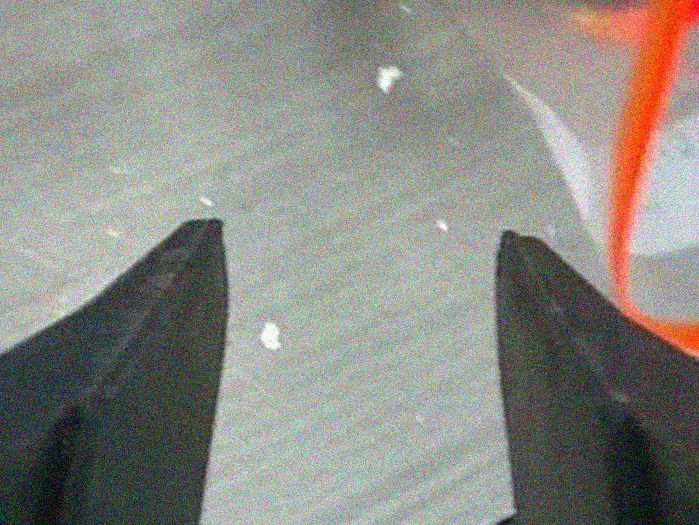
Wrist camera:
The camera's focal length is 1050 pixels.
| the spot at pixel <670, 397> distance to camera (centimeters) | 8.7 |
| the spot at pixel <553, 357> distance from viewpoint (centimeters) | 10.2 |
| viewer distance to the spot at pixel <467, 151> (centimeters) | 41.5 |
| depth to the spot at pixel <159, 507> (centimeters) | 9.7 |
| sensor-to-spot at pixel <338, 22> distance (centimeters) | 38.6 |
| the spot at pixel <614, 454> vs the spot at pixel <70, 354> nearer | spot at pixel <614, 454> |
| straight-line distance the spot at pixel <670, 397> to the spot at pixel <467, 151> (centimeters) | 33.3 |
